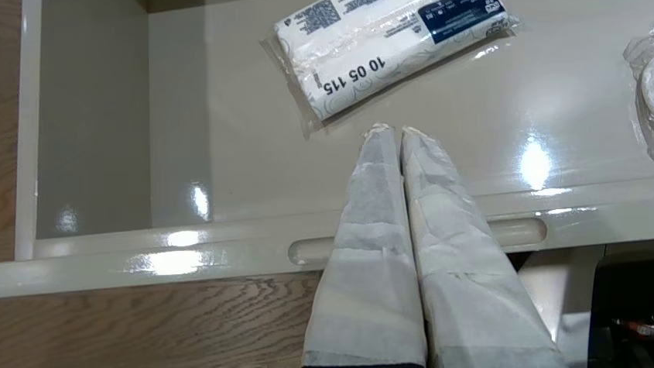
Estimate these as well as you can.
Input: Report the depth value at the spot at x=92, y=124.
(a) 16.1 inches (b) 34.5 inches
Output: (a)
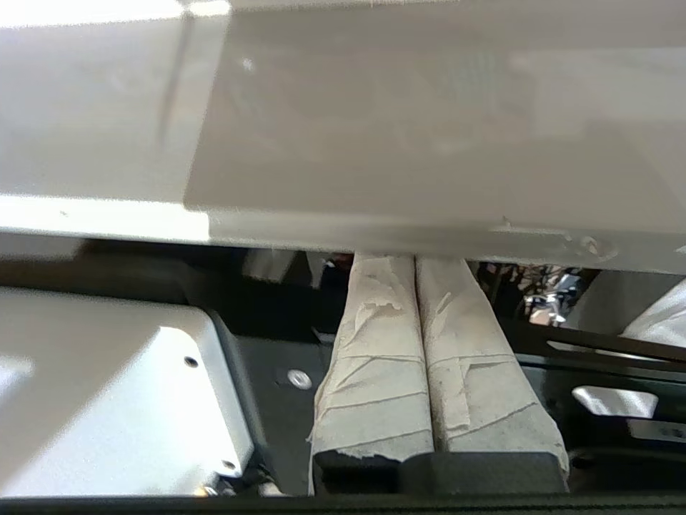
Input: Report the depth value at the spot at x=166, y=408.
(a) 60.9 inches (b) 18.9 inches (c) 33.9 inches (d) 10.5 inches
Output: (d)
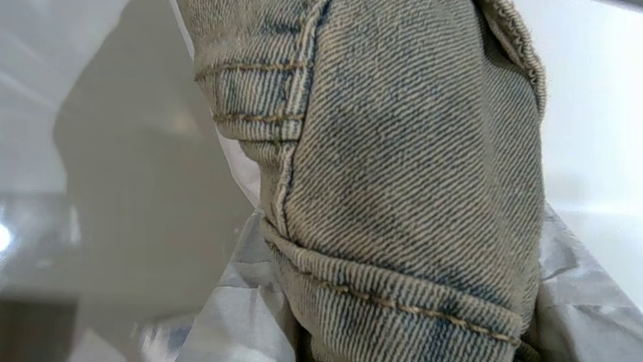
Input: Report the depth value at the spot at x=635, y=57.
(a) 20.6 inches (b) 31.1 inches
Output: (a)
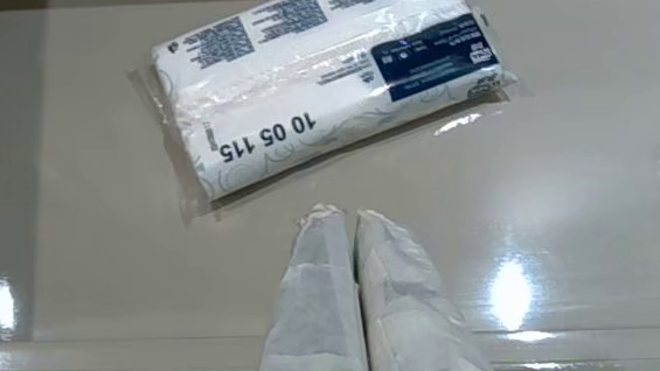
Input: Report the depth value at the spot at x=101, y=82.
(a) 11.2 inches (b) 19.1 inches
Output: (b)
